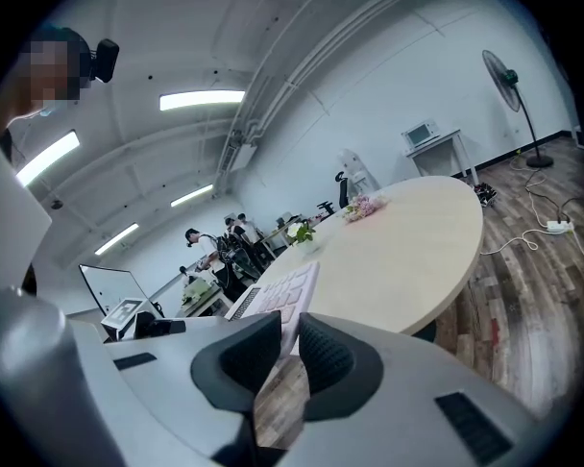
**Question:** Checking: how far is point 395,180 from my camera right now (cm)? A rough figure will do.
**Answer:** 235 cm or so.

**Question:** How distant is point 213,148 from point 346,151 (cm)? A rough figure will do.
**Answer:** They're about 343 cm apart.

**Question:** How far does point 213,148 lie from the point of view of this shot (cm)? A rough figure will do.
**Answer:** I'd say 344 cm.

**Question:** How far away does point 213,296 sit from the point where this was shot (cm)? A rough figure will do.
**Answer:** Depth: 143 cm.

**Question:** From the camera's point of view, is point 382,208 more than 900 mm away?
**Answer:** no

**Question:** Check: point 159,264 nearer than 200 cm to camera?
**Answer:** no

